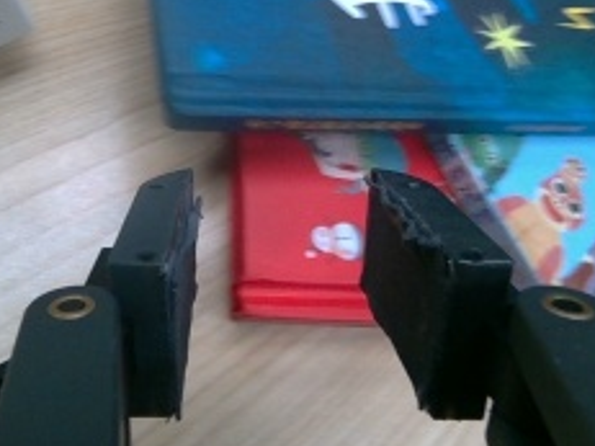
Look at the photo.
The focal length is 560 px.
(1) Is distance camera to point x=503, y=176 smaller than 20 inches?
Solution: Yes.
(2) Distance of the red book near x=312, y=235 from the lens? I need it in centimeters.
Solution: About 14.2 centimeters.
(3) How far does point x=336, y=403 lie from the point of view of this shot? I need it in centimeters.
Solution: About 14.2 centimeters.
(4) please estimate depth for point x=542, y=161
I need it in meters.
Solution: About 0.169 meters.
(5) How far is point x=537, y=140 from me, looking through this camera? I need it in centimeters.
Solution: About 17.1 centimeters.
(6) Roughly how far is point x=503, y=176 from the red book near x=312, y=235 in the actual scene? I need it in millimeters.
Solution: About 58 millimeters.
